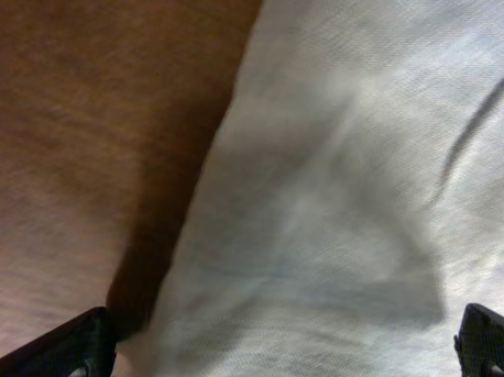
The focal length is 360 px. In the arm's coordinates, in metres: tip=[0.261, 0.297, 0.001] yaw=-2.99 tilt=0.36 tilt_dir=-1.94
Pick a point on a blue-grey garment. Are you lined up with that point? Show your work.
Blue-grey garment: at (418, 188)
Spot straight below the gripper: (285, 321)
Error right in the picture ~ 0.038 m
Error up in the picture ~ 0.036 m
Picture right, in the arm's axes = (cos(yaw), sin(yaw)) = (cos(-2.99), sin(-2.99)) = (-0.989, -0.151)
Picture up, in the arm's axes = (-sin(yaw), cos(yaw)) = (0.151, -0.989)
Move = error right * picture right + error up * picture up = 0.038 * (-0.989, -0.151) + 0.036 * (0.151, -0.989) = (-0.032, -0.041) m
New position = tip + move = (0.261, 0.297) + (-0.032, -0.041) = (0.229, 0.256) m
Length of the move = sqrt((-0.032)**2 + (-0.041)**2) = 0.052 m
Lined up (within 0.02 m)? 0.052 >= 0.02, so no
